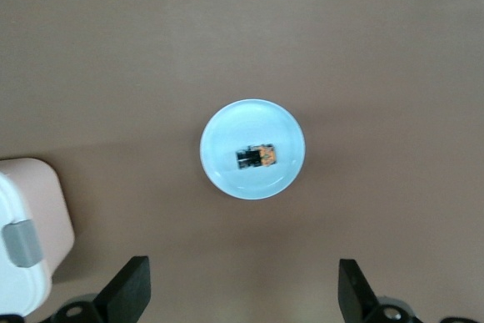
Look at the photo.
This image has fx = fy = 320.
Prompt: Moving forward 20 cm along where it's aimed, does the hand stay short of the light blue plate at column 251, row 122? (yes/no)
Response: yes

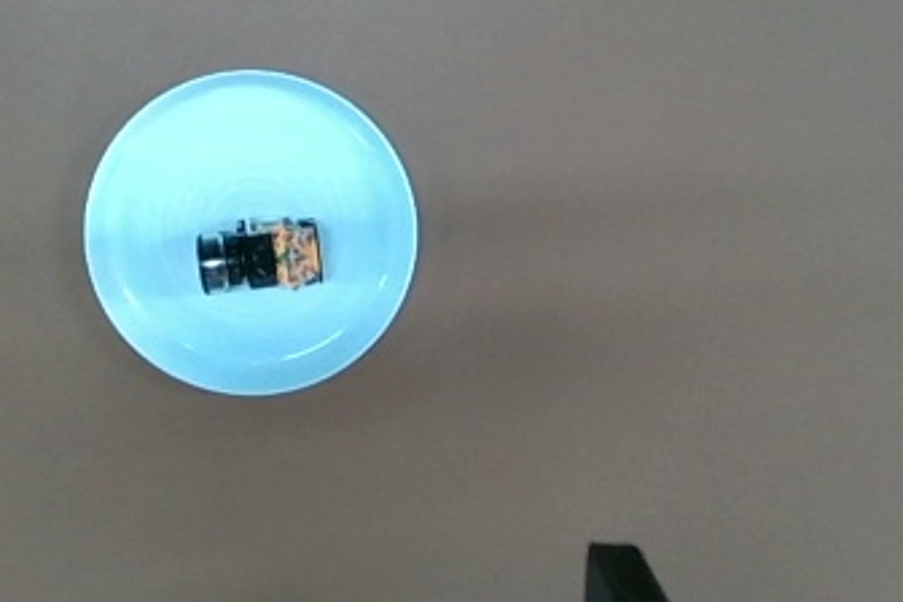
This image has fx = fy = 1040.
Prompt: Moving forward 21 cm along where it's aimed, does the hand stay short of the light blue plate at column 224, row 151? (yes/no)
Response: yes

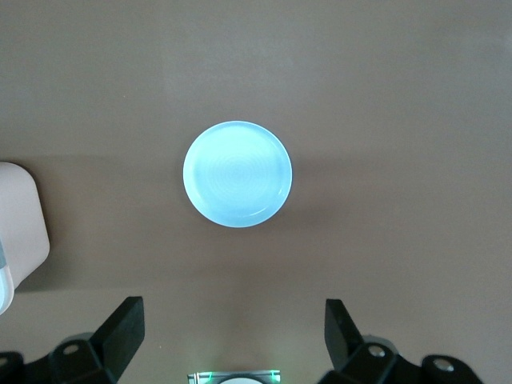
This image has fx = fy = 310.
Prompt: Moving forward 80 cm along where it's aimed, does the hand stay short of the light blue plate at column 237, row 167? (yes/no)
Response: no

